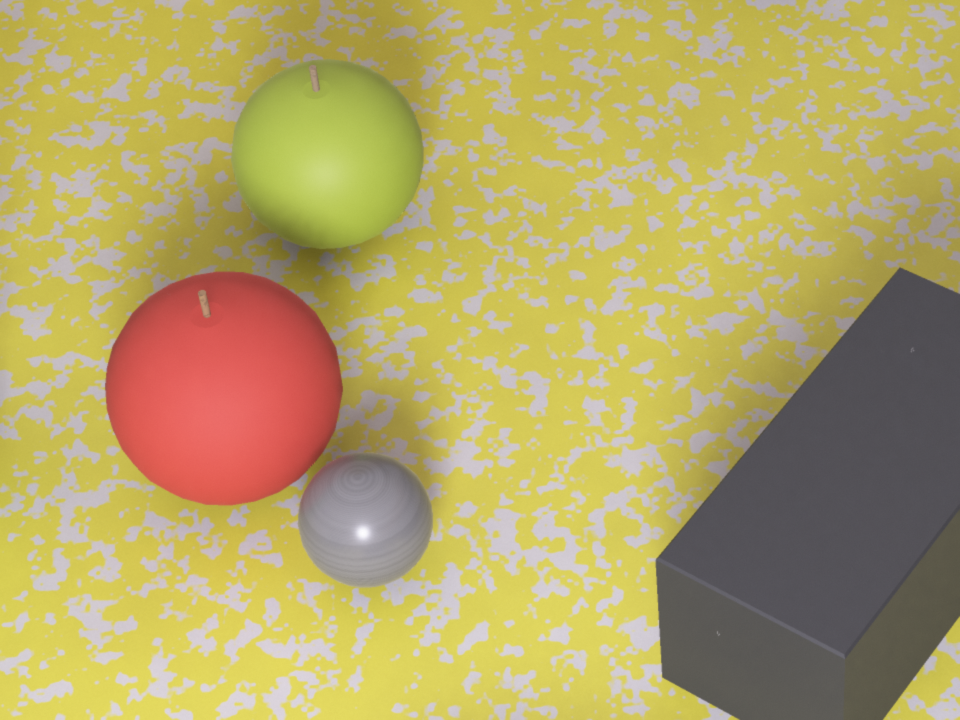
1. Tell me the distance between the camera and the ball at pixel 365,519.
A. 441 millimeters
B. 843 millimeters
B. 843 millimeters
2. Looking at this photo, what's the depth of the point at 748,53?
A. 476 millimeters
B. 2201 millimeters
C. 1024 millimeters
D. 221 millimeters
C. 1024 millimeters
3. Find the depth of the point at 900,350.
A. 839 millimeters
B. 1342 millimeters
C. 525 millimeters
A. 839 millimeters
